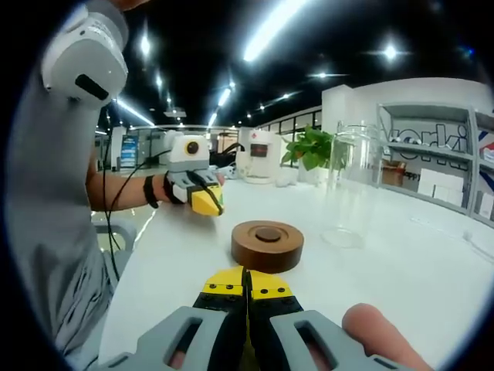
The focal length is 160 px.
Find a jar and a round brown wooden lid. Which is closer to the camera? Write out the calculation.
Jar: at (356, 158), depth ≈ 17.3 cm
Round brown wooden lid: at (266, 246), depth ≈ 14.5 cm
Compare the depths: 14.5 < 17.3
Closer to the camera: round brown wooden lid
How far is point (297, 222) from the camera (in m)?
0.274
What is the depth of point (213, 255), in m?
0.159
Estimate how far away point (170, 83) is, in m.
2.940
